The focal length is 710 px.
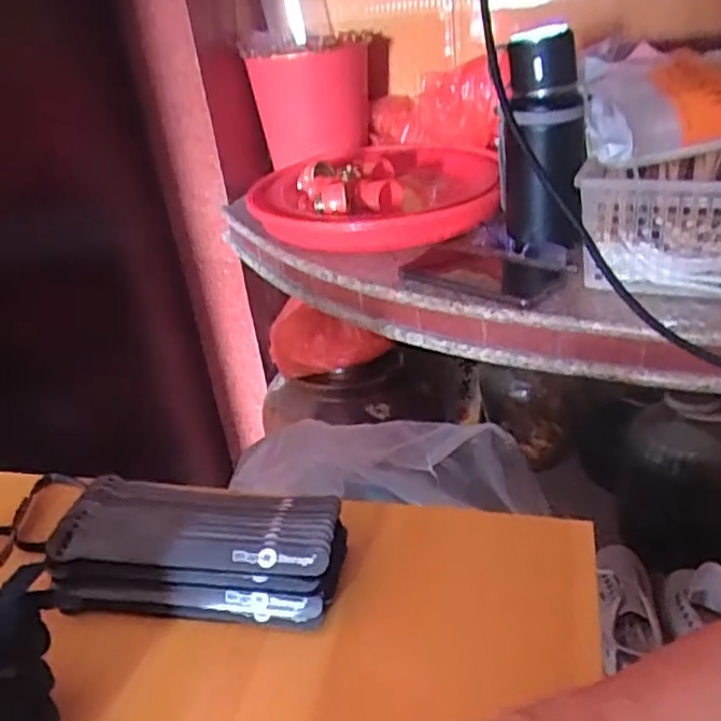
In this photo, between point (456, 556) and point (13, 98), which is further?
point (13, 98)

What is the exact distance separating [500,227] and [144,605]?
0.545 metres

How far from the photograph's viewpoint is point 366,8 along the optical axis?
1.189 meters

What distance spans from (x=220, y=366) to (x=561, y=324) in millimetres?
785

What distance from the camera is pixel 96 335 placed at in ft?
4.602

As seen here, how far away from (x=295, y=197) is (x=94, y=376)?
27.88 inches

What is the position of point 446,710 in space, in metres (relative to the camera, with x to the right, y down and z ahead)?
(0.058, 0.238, 0.484)

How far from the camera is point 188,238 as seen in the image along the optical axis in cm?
116.5

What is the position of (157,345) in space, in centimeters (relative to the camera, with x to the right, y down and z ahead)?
(-41.4, -3.0, 145.6)

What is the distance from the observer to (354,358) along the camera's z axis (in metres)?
1.048

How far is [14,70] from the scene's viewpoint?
86.6 centimetres

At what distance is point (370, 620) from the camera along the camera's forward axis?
1.623 ft

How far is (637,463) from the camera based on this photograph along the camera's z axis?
1055 mm

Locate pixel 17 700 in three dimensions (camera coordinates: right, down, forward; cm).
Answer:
(-20.4, 20.2, 42.3)

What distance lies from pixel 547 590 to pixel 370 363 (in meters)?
0.578

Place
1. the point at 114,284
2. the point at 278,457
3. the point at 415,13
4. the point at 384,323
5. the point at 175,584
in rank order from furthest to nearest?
the point at 114,284, the point at 415,13, the point at 384,323, the point at 278,457, the point at 175,584

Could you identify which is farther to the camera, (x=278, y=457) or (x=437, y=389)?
(x=437, y=389)

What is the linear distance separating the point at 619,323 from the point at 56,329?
3.625 feet

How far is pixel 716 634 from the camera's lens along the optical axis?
36.6 cm

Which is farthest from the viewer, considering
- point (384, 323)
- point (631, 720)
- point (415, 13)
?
point (415, 13)

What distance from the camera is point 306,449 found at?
2.073ft

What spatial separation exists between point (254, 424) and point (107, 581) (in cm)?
86.1

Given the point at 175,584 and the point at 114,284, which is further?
the point at 114,284
